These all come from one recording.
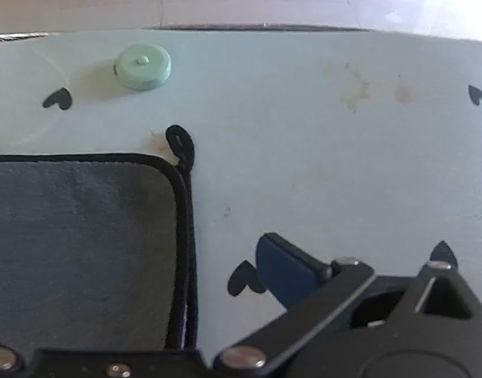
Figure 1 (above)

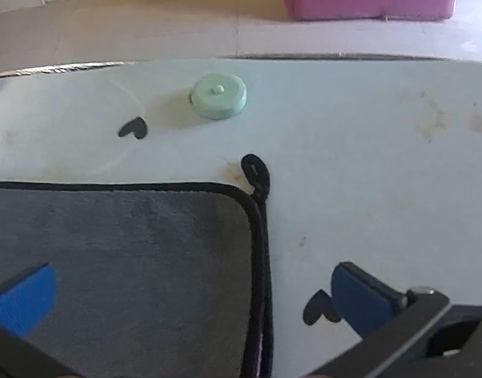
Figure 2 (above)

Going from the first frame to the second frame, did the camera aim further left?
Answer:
Yes
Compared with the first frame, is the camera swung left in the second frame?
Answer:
Yes
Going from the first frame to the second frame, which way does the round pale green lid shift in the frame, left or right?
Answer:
Right
